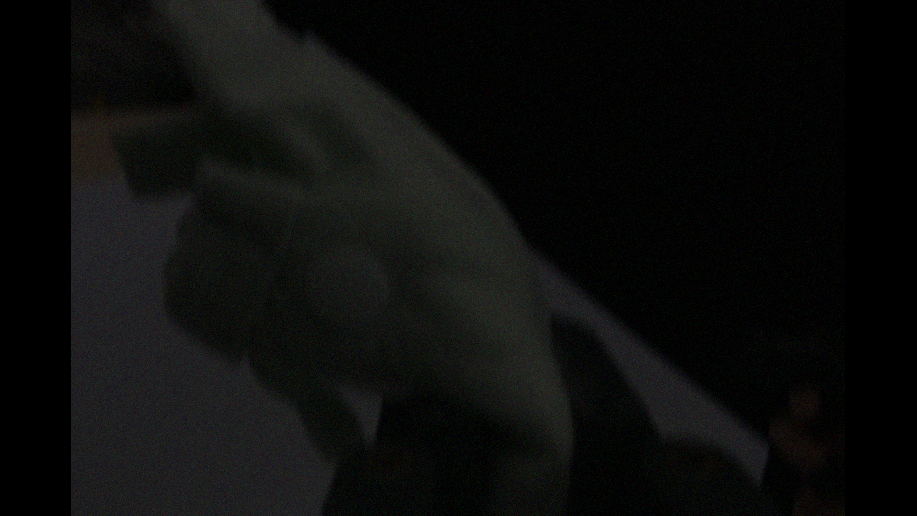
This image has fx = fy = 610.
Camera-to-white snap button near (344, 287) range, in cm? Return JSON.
{"result_cm": 8.0}
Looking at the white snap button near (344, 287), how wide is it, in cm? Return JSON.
{"result_cm": 1.1}
